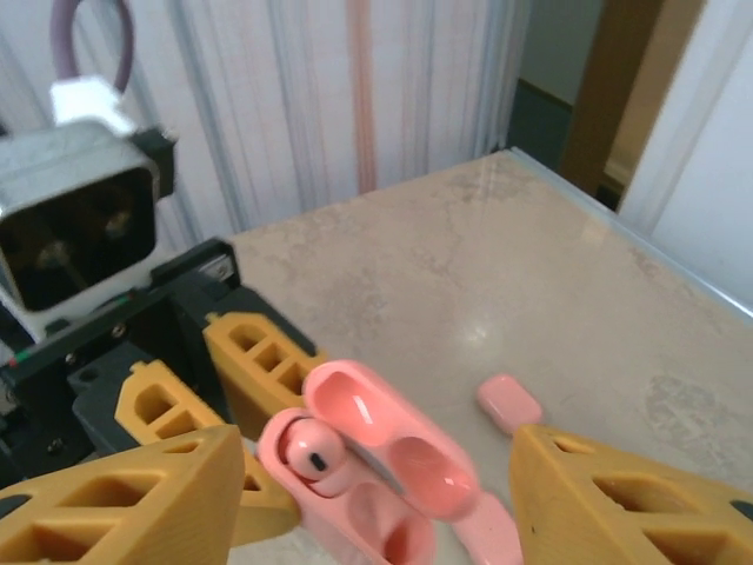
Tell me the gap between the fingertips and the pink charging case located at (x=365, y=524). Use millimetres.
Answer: 50 millimetres
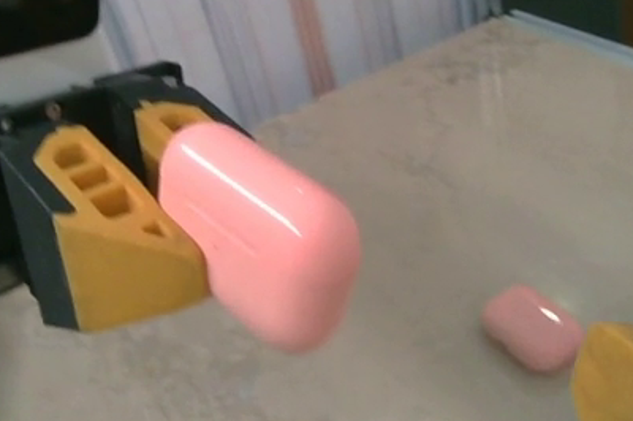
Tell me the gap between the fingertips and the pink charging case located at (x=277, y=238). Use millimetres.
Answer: 43 millimetres
